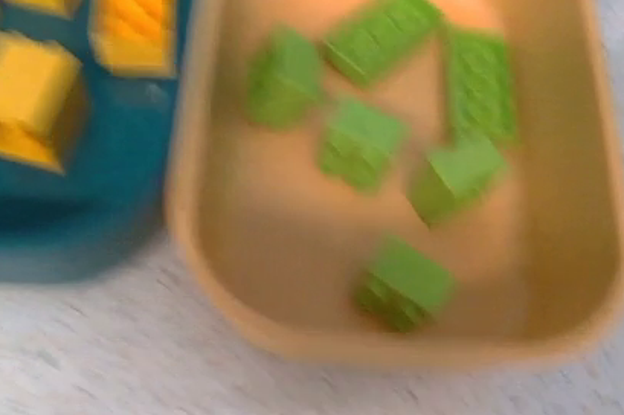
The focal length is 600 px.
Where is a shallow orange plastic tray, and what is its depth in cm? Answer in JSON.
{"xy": [275, 238], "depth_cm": 26.3}
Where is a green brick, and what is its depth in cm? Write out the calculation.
Position in the image: (388, 28)
Endpoints: (360, 7), (403, 59)
Apparent size = sqrt((403 - 360)**2 + (59 - 7)**2) = 67 px
True size ~ 3.5 cm
Distance = focal length * true size / apparent size = 600 * 3.5 / 67 = 31.3 cm
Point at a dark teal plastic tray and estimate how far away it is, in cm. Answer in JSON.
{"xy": [11, 221], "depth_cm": 25.2}
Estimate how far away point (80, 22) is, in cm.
29.5
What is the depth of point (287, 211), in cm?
26.8
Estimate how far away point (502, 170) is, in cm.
26.1
